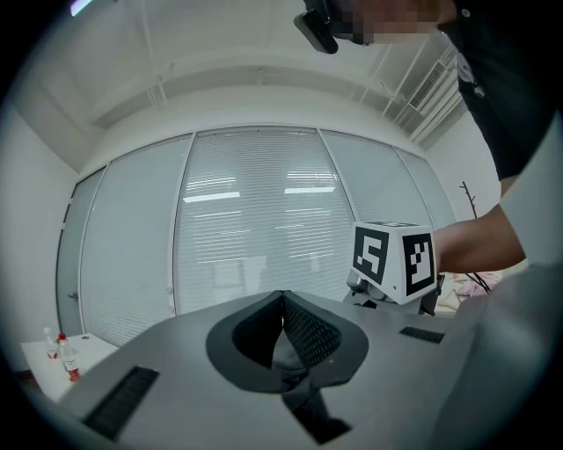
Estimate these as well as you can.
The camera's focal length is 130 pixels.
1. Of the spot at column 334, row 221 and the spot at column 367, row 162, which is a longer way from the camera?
spot at column 367, row 162
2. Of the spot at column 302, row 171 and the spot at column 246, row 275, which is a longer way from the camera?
spot at column 302, row 171
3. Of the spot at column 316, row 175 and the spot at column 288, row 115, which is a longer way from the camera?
spot at column 288, row 115
